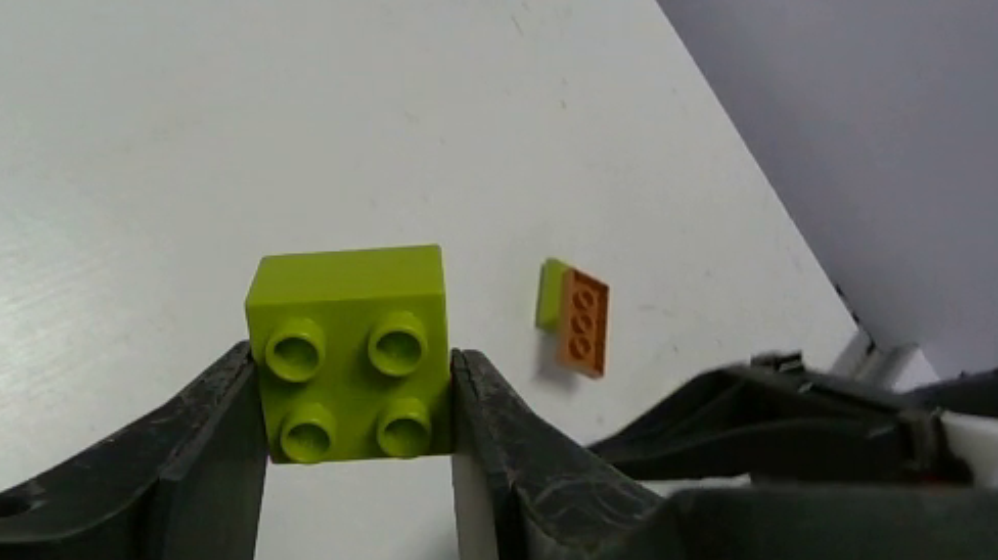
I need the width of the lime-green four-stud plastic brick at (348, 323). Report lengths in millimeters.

I'd say 31 millimeters.

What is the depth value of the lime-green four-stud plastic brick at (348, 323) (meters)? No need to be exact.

Close to 0.13 meters.

